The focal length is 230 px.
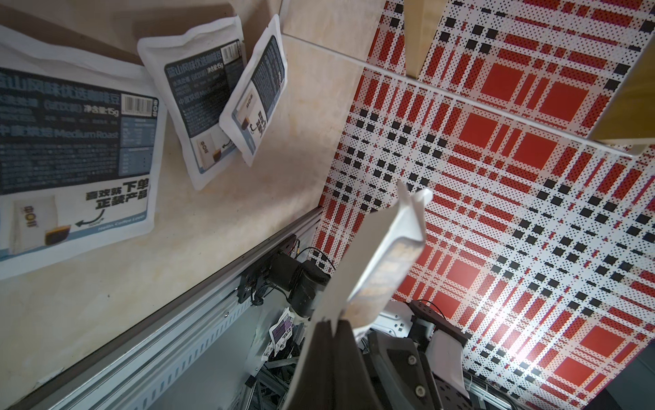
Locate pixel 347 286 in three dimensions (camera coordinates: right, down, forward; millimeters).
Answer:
(6, 31, 91)

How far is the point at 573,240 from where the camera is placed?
1.920 ft

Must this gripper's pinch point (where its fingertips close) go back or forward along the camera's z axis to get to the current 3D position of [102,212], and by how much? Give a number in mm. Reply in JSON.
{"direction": "forward", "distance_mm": 67}

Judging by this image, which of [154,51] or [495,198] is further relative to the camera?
[495,198]

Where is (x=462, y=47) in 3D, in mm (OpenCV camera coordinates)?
(330, -365, 579)

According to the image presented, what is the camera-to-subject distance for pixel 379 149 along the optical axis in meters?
0.69

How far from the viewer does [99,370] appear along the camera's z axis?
213mm

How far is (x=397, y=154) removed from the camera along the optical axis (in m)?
0.68

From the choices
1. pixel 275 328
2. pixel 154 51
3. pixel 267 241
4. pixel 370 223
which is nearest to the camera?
pixel 370 223

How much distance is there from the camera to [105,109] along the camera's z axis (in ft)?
0.45

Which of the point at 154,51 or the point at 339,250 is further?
the point at 339,250

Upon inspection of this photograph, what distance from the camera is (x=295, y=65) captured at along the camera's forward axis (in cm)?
31.5

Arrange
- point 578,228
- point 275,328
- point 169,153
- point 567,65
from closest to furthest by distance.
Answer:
point 169,153, point 567,65, point 578,228, point 275,328

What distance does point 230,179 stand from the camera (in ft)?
0.93

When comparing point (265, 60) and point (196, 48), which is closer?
point (196, 48)

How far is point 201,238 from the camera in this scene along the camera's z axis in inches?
10.90

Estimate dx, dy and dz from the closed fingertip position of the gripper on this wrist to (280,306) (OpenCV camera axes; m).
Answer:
(-0.164, 0.268, 0.657)

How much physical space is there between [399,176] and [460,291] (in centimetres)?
37.4

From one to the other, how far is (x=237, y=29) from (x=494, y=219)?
708 millimetres

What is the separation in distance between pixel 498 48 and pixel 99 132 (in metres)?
0.75

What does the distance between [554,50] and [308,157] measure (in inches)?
24.00

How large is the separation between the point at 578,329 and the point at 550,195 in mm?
361

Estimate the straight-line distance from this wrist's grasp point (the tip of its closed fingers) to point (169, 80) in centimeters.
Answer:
18.8

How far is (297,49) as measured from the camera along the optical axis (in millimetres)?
306

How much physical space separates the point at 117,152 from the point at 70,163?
0.03 meters

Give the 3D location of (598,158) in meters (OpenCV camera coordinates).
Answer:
(0.630, -0.098, 0.539)

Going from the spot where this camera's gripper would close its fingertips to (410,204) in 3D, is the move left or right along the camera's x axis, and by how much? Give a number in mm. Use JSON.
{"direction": "right", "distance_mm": 29}
